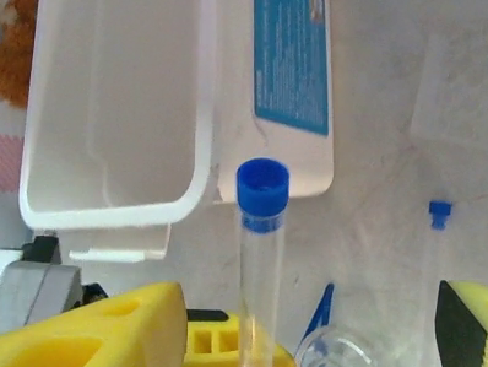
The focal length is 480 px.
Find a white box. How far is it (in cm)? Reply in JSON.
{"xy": [146, 111], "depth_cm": 50.1}
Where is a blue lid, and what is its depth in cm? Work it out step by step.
Location: (264, 178)
Edge pixels: (263, 158), (263, 216)
Size in the image = 216 - 158 = 58 px
Actual size ≈ 1.7 cm
Distance from the camera = focal length × actual size / size in the image = 480 × 1.7 / 58 = 14.1 cm
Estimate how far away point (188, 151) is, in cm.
53.6
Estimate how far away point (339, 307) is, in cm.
40.0
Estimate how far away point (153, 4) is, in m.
0.525
